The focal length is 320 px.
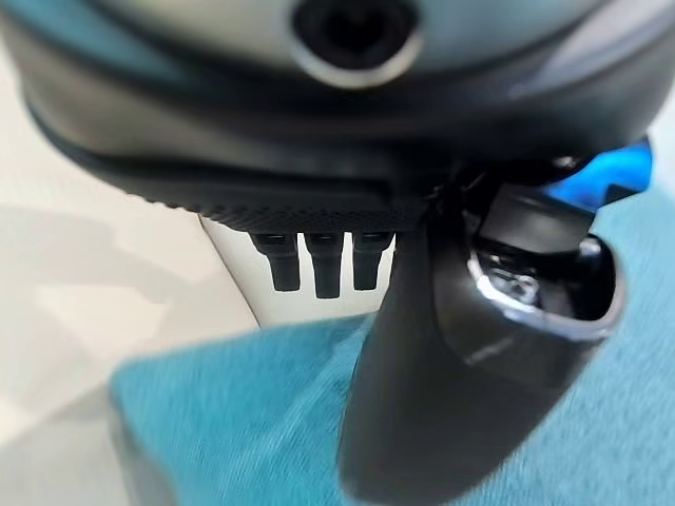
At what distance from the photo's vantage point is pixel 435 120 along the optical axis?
53mm

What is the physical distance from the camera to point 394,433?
8.9 cm

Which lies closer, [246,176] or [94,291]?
[246,176]

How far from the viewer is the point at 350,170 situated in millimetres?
63

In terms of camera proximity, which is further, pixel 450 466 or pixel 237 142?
pixel 450 466

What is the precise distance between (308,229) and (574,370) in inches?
2.70

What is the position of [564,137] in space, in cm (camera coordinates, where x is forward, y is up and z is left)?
(5.4, 2.2, -3.6)

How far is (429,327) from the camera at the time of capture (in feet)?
0.217

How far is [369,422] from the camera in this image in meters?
0.096

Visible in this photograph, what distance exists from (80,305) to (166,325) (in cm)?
6.6

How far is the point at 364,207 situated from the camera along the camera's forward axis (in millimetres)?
74

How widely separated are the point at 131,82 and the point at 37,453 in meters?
0.235

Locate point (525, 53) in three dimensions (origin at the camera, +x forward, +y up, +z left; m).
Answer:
(0.047, 0.031, -0.025)

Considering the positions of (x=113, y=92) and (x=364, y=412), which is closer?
(x=113, y=92)

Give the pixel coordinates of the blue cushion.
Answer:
(243, 431)

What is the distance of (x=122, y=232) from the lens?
0.985ft

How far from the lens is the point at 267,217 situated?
0.271ft

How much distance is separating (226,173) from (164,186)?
1.5 cm
